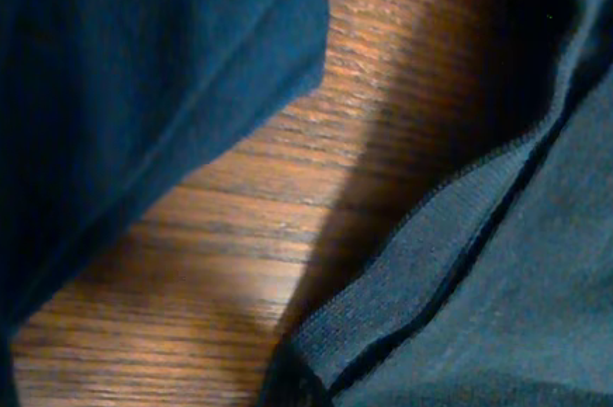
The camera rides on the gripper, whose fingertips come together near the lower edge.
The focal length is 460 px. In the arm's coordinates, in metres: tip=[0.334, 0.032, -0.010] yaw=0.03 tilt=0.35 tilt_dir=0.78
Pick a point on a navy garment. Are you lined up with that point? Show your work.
Navy garment: at (48, 96)
Where the gripper would land: (291, 386)
Gap right in the picture ≈ -0.039 m
Gap up in the picture ≈ 0.058 m
Picture right, in the arm's axes = (cos(yaw), sin(yaw)) = (cos(0.03), sin(0.03)) = (1.000, 0.030)
Picture up, in the arm's axes = (-sin(yaw), cos(yaw)) = (-0.030, 1.000)
Move = gap right × picture right + gap up × picture up = -0.039 × (1.000, 0.030) + 0.058 × (-0.030, 1.000) = (-0.041, 0.057) m
Goal = tip + move = (0.334, 0.032) + (-0.041, 0.057) = (0.293, 0.089) m
Length of the move = √((-0.041)² + 0.057²) = 0.070 m
Lined up (within 0.02 m)? 0.070 ≥ 0.02, so no
